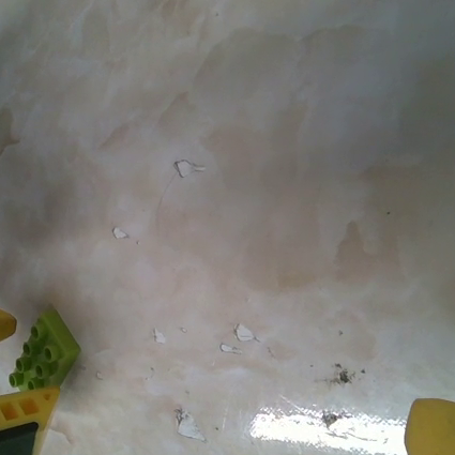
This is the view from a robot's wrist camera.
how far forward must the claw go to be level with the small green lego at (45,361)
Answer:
Approximately 4.8 in.
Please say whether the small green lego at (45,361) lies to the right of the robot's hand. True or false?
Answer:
False.
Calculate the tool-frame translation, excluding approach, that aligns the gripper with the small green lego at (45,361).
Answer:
Left 3.4 in, down 3.3 in.
